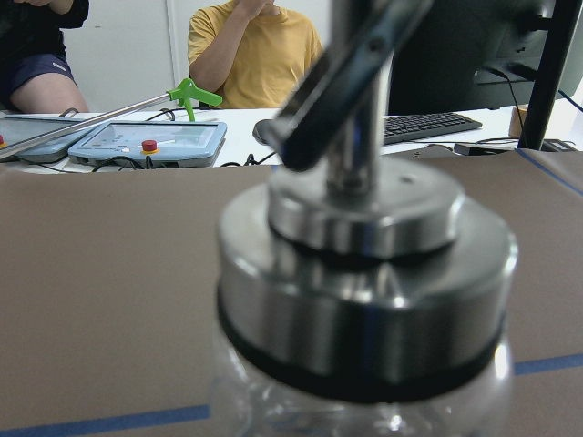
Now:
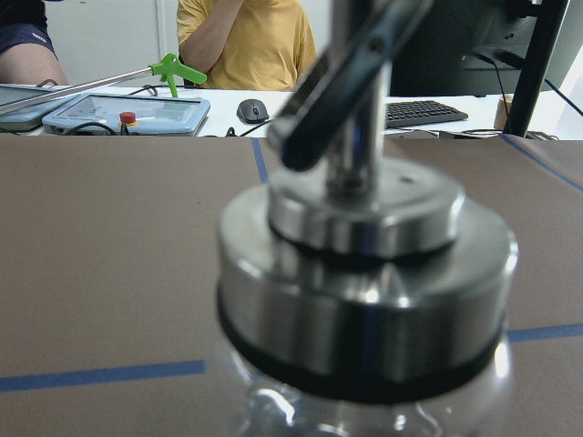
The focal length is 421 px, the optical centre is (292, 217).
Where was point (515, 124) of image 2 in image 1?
[530, 136]
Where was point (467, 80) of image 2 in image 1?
[480, 94]
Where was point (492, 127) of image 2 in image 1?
[507, 134]
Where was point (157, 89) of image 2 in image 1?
[174, 113]
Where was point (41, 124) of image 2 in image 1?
[67, 155]
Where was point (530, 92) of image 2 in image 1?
[545, 100]
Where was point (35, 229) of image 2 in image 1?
[75, 272]
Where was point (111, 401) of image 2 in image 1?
out of view
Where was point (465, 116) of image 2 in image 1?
[479, 124]
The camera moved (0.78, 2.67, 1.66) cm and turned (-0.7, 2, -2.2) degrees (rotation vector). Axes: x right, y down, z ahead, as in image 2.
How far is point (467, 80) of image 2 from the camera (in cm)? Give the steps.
Same point in image 1: (480, 94)
Lens distortion: small
With the camera's turn undone = (480, 94) rotated by (0.7, -2, 2.2) degrees = (468, 97)
Parallax in y = 97 - 80 = 17 px
Pixels from centre = 97 - 217 = -120 px
Depth = (focal length * move down - pixels from centre * move ahead) / parallax = (421 * 2.67 - (-120) * 1.66) / 17 = (1124.07 - (-199.2)) / 17 = 1323.27 / 17 = 77.8 cm
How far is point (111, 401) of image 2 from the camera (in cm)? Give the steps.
Same point in image 1: out of view, so can't triangulate
Depth: about 23.0 cm
